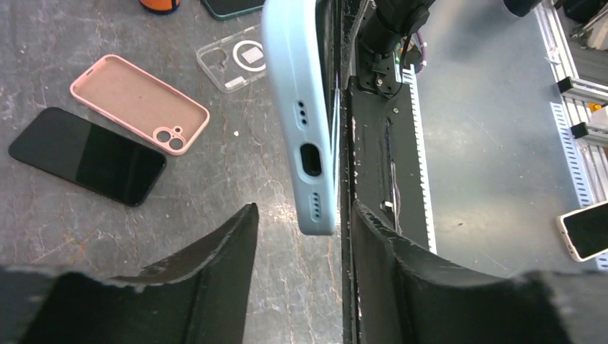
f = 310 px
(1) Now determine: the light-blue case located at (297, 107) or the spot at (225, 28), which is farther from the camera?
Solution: the spot at (225, 28)
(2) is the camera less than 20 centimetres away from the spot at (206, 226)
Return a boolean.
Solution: false
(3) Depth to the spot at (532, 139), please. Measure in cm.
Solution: roughly 59.9 centimetres
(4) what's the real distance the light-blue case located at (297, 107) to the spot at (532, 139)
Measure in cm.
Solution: roughly 68.8 centimetres
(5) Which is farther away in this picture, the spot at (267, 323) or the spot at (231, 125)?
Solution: the spot at (231, 125)
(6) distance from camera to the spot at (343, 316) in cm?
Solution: roughly 38.4 centimetres
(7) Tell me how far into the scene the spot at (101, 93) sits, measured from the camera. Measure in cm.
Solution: roughly 37.8 centimetres
